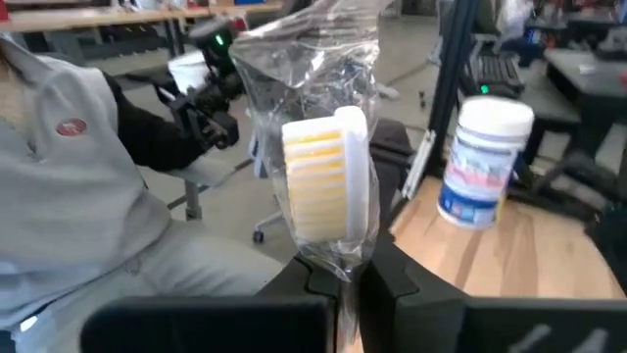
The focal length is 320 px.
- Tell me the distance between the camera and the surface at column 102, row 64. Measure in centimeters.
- 292.4 centimeters
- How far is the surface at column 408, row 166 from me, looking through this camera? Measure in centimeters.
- 74.7 centimeters
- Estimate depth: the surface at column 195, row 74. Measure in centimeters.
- 56.7 centimeters
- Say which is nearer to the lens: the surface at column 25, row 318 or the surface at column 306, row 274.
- the surface at column 306, row 274
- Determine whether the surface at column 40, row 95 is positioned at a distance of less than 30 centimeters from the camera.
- nope
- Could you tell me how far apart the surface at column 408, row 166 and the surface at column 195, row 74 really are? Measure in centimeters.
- 49.5 centimeters
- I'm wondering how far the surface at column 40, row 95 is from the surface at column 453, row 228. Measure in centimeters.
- 82.9 centimeters
